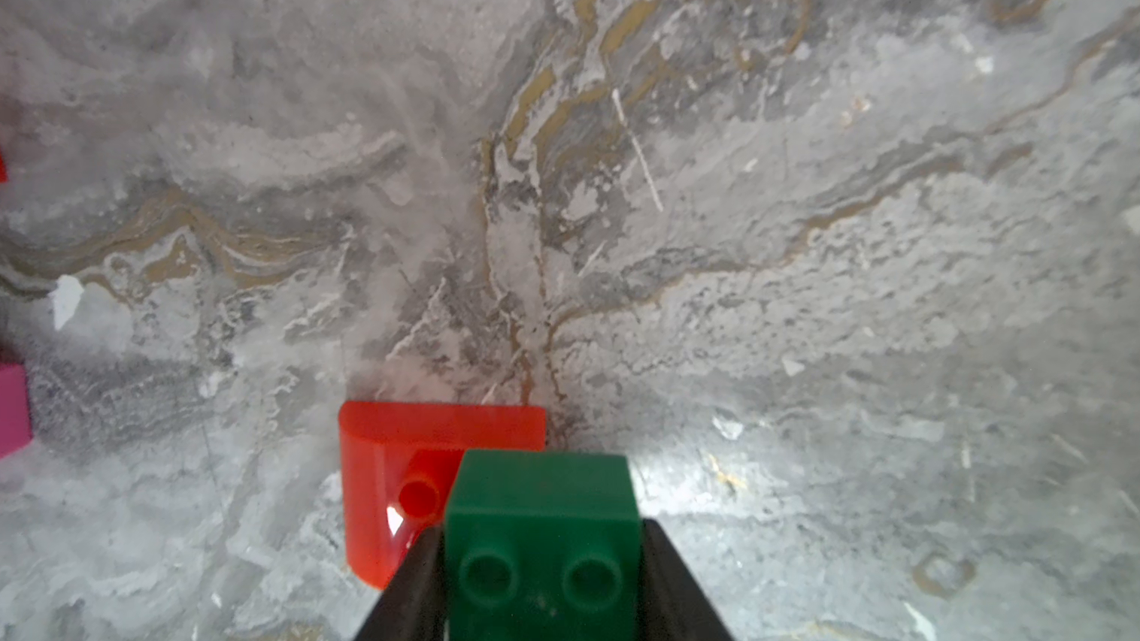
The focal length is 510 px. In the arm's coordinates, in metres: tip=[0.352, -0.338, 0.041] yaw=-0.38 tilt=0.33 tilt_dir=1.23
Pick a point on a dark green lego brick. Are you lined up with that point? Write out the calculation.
Dark green lego brick: at (543, 523)
Spot straight below the gripper: (539, 545)
Error right in the image ≈ 0.001 m
Error up in the image ≈ 0.012 m
Image right, in the arm's axes = (cos(yaw), sin(yaw)) = (cos(-0.38), sin(-0.38)) = (0.929, -0.371)
Image up, in the arm's axes = (-sin(yaw), cos(yaw)) = (0.371, 0.929)
Move = error right × image right + error up × image up = 0.001 × (0.929, -0.371) + 0.012 × (0.371, 0.929) = (0.005, 0.011) m
Target = tip + move = (0.352, -0.338) + (0.005, 0.011) = (0.357, -0.327) m
Distance to move = √(0.005² + 0.011²) = 0.012 m
Lined up (within 0.02 m)? 0.012 < 0.02, so yes
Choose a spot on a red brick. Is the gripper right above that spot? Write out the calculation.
Red brick: at (377, 482)
Spot straight below the gripper: (539, 545)
Error right in the image ≈ -0.033 m
Error up in the image ≈ 0.005 m
Image right, in the arm's axes = (cos(yaw), sin(yaw)) = (cos(-0.38), sin(-0.38)) = (0.929, -0.371)
Image up, in the arm's axes = (-sin(yaw), cos(yaw)) = (0.371, 0.929)
Move = error right × image right + error up × image up = -0.033 × (0.929, -0.371) + 0.005 × (0.371, 0.929) = (-0.029, 0.017) m
Target = tip + move = (0.352, -0.338) + (-0.029, 0.017) = (0.323, -0.321) m
Distance to move = √((-0.029)² + 0.017²) = 0.034 m
Lined up (within 0.02 m)? 0.034 ≥ 0.02, so no
